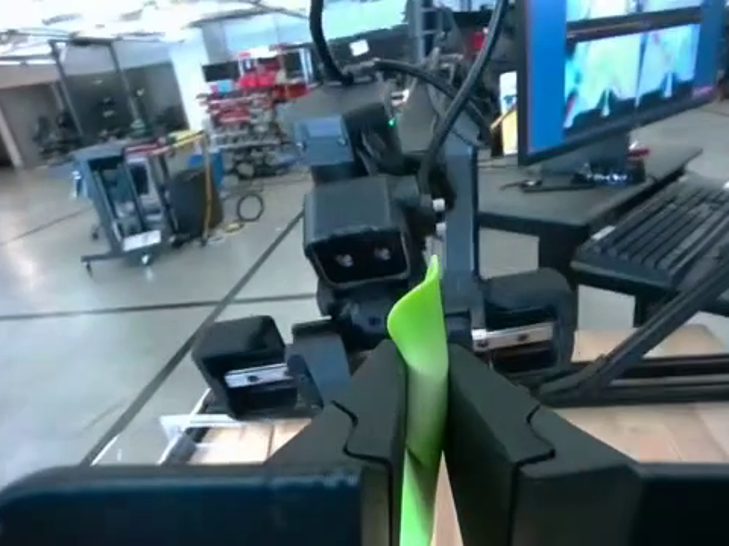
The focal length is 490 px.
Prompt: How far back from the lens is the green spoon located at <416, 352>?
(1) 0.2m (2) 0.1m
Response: (2)

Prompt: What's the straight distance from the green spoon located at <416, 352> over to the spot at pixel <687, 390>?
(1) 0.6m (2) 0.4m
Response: (1)

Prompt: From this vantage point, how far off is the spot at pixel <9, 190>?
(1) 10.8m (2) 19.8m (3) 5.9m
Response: (3)

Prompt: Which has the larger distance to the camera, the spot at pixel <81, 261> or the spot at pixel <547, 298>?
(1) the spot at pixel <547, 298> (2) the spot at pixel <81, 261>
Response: (2)

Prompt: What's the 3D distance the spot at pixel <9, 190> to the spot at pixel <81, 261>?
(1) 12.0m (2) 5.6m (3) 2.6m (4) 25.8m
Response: (3)

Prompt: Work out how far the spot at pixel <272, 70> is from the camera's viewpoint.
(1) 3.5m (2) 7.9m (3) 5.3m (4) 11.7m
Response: (3)

